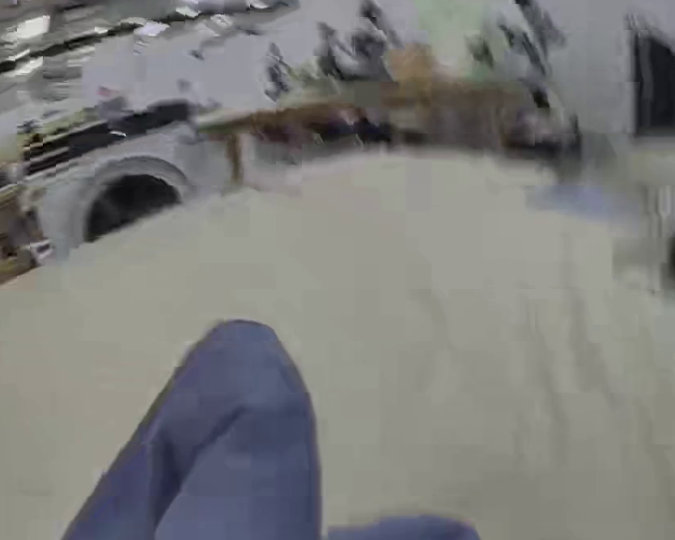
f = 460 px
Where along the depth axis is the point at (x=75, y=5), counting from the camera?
around 621.8 centimeters

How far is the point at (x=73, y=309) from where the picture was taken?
around 52.4 centimeters

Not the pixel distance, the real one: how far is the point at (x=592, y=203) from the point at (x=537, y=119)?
around 368.1 centimeters

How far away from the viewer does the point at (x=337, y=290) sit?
around 44.3 centimeters

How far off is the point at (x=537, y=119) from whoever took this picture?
around 381.9 centimeters

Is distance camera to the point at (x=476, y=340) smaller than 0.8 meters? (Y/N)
Y

